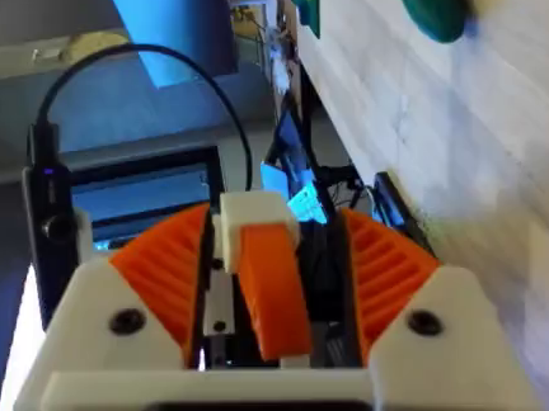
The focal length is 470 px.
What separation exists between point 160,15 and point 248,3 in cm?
40.2

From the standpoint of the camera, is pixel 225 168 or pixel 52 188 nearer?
pixel 52 188

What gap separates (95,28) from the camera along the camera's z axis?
4.056 metres

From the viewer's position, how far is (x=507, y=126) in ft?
0.900

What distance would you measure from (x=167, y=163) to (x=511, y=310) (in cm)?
354.0

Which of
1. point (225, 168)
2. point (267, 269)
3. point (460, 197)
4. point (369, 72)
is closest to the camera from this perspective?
point (267, 269)

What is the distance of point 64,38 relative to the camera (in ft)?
12.433

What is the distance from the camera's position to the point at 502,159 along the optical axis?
28.5 centimetres

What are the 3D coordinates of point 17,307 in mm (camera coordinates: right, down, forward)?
(-1813, 721, 3257)

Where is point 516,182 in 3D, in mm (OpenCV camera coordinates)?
(143, -14, 276)

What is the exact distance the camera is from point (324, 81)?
713mm

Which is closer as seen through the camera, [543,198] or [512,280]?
[543,198]

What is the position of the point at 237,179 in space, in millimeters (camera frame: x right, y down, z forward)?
(-270, -188, 3318)

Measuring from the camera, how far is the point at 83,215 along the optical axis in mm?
323

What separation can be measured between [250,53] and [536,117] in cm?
247.8

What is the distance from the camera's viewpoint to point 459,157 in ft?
1.106

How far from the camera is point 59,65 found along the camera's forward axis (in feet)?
11.646

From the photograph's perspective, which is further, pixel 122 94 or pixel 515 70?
pixel 122 94

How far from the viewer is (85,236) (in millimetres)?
321

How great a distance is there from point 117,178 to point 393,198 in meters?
3.535

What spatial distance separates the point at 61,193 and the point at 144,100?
3.404m

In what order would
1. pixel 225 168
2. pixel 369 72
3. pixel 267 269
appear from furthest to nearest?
pixel 225 168 > pixel 369 72 > pixel 267 269

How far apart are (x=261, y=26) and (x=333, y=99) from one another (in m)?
1.404
